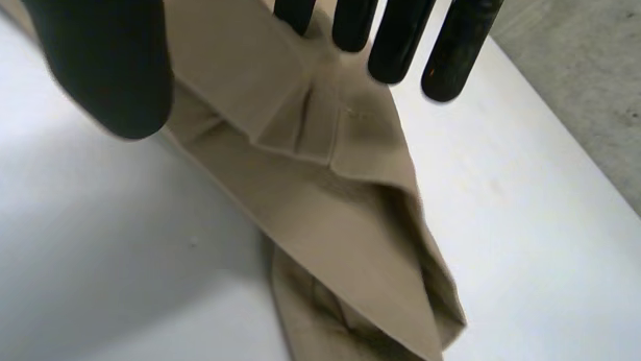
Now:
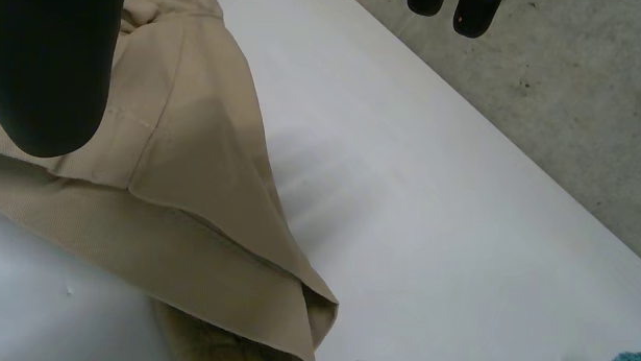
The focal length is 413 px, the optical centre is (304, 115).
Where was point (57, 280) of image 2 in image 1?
[183, 227]
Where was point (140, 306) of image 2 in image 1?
[256, 271]
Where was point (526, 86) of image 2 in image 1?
[634, 115]
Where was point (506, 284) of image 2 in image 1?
[599, 327]
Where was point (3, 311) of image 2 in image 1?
[135, 248]
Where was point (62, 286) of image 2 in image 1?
[186, 235]
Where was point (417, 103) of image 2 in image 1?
[512, 113]
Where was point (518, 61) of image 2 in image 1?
[630, 87]
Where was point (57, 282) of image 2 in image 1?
[183, 229]
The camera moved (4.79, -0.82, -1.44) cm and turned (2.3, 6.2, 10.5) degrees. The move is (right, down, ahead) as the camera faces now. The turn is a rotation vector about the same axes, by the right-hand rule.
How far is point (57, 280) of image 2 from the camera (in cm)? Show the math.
Match in image 1: (183, 227)
Lens distortion: small
Without the rotation = (183, 227) rotated by (-2.3, -6.2, -10.5) degrees = (157, 275)
Parallax in x = 157 − 57 = 100 px
Pixels from centre = 157 − 304 = -147 px
Depth = (focal length × move right − pixels from centre × move ahead) / parallax = (413 × 4.79 − (-147) × (-1.44)) / 100 = (1978.27 − 211.68) / 100 = 1766.59 / 100 = 17.7 cm
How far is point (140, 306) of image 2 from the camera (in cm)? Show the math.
Match in image 1: (256, 271)
Lens distortion: small
Without the rotation = (256, 271) rotated by (-2.3, -6.2, -10.5) degrees = (241, 303)
Parallax in x = 241 − 140 = 101 px
Pixels from centre = 241 − 304 = -63 px
Depth = (focal length × move right − pixels from centre × move ahead) / parallax = (413 × 4.79 − (-63) × (-1.44)) / 101 = (1978.27 − 90.72) / 101 = 1887.55 / 101 = 18.7 cm
